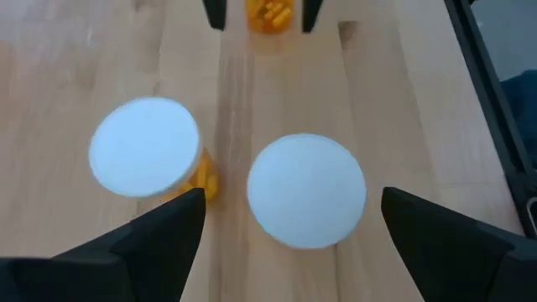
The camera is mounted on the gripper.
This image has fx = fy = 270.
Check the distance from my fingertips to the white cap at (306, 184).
0.5 in
